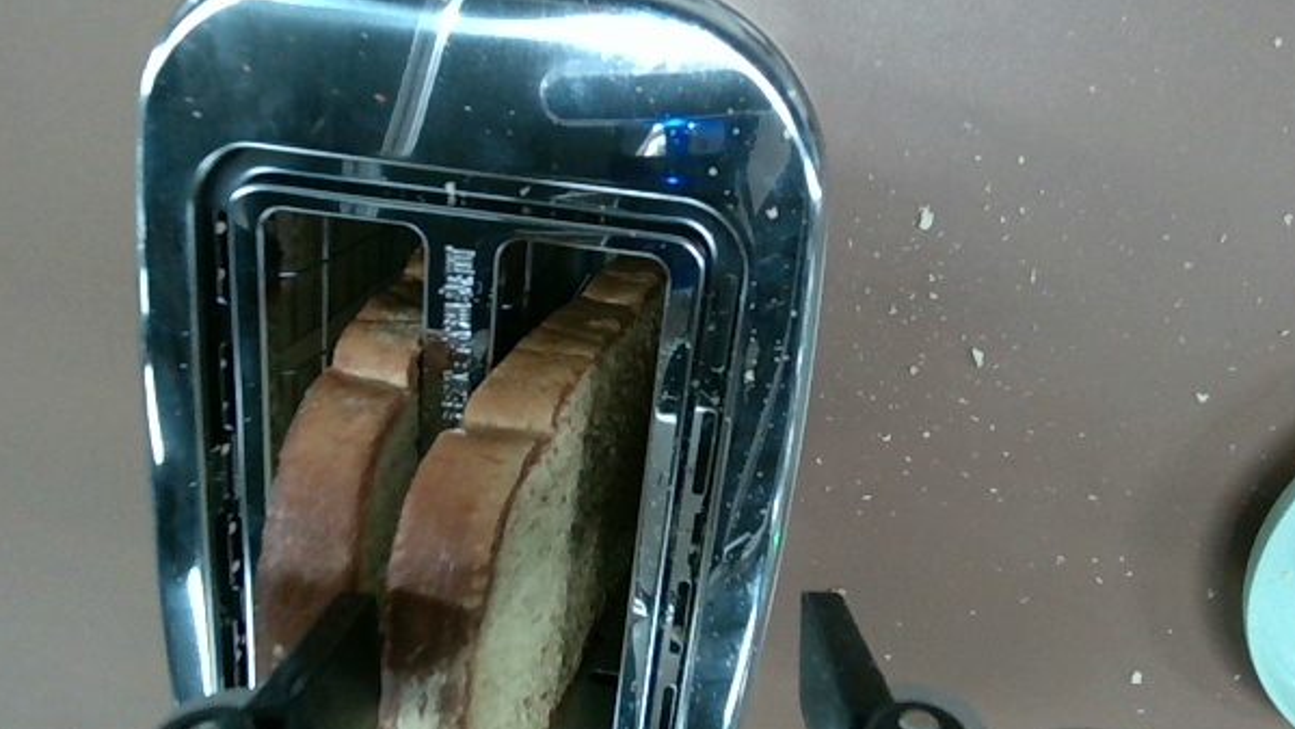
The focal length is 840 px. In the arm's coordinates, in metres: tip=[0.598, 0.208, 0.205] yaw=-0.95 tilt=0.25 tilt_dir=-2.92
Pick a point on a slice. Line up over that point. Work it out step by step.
Slice: at (522, 505)
Spot straight below the gripper: (623, 473)
Offset right in the picture ≈ -0.013 m
Offset up in the picture ≈ 0.025 m (as if seen from straight overhead; perspective puts the point's pixel below the landing spot)
Picture right, in the arm's axes = (cos(yaw), sin(yaw)) = (cos(-0.95), sin(-0.95)) = (0.582, -0.813)
Picture up, in the arm's axes = (-sin(yaw), cos(yaw)) = (0.813, 0.582)
Move = offset right × picture right + offset up × picture up = -0.013 × (0.582, -0.813) + 0.025 × (0.813, 0.582) = (0.013, 0.025) m
Target = tip + move = (0.598, 0.208) + (0.013, 0.025) = (0.611, 0.233) m
Length of the move = √(0.013² + 0.025²) = 0.028 m
Already lined up (within 0.02 m)? 0.028 ≥ 0.02, so no
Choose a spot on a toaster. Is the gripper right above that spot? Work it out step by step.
Toaster: at (455, 100)
Spot straight below the gripper: (623, 473)
Offset right in the picture ≈ -0.027 m
Offset up in the picture ≈ 0.098 m
Picture right, in the arm's axes = (cos(yaw), sin(yaw)) = (cos(-0.95), sin(-0.95)) = (0.582, -0.813)
Picture up, in the arm's axes = (-sin(yaw), cos(yaw)) = (0.813, 0.582)
Move = offset right × picture right + offset up × picture up = -0.027 × (0.582, -0.813) + 0.098 × (0.813, 0.582) = (0.064, 0.079) m
Target = tip + move = (0.598, 0.208) + (0.064, 0.079) = (0.662, 0.287) m
Length of the move = √(0.064² + 0.079²) = 0.102 m
Lined up (within 0.02 m)? 0.102 ≥ 0.02, so no
